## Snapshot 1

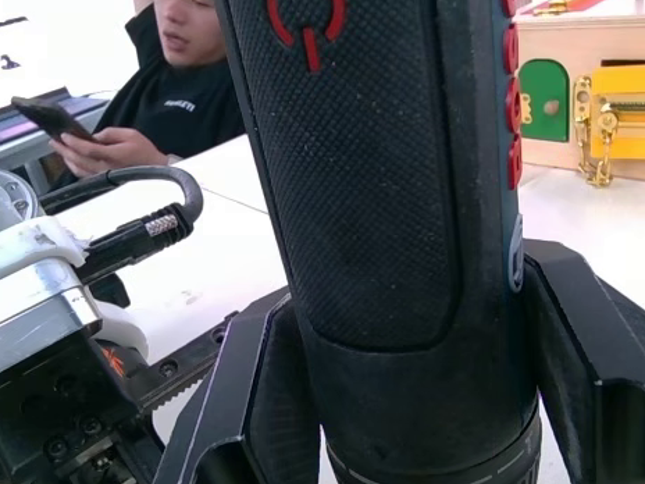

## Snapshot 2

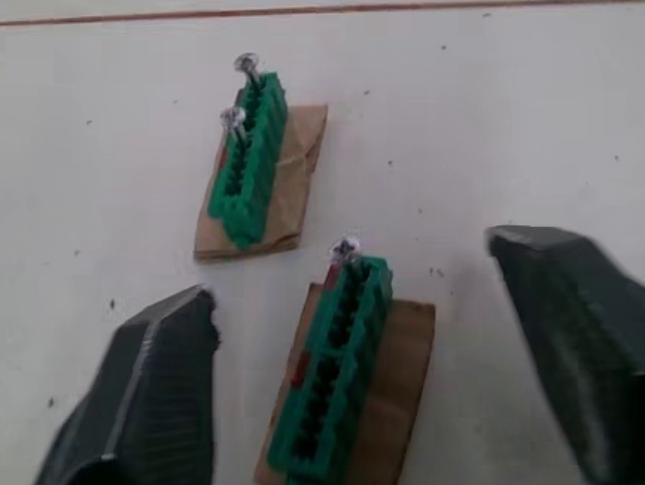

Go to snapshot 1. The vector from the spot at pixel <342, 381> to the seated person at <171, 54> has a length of 38.0in.
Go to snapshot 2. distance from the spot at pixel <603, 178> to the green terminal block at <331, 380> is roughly 2.7in
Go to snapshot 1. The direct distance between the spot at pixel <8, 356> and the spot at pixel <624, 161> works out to 16.2in.
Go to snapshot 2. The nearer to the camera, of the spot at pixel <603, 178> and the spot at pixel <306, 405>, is the spot at pixel <306, 405>.
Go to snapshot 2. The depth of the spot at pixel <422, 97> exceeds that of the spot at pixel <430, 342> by 1.3in.
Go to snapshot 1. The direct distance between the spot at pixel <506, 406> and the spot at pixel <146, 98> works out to 39.2in.
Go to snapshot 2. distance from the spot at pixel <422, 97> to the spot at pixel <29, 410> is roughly 4.5in
